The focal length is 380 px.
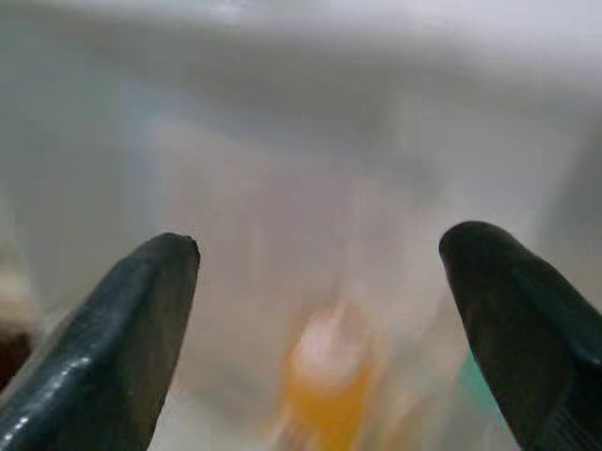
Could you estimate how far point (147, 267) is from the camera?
2.80 inches

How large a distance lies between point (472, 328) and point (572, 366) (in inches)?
1.03

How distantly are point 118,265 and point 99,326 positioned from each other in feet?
0.06

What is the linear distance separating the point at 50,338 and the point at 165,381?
0.081ft

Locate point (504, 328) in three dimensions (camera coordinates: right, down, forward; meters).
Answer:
(0.039, 0.020, 0.072)

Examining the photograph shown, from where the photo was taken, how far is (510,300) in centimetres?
7.0

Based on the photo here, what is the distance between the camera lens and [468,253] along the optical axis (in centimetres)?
8.8

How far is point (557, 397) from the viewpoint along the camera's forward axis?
6.1cm

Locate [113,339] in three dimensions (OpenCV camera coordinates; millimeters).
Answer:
(-28, 18, 57)

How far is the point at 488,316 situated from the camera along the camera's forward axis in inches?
3.04

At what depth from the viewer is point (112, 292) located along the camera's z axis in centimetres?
6.4

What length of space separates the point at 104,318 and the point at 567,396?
0.07 metres

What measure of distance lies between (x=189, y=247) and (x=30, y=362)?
4.1 cm

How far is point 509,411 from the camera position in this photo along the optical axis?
71mm

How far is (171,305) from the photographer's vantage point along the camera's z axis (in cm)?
7.7

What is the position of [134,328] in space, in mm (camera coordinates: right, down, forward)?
(-26, 17, 60)

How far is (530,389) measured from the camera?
6.6 centimetres

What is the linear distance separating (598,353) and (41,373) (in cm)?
8.0
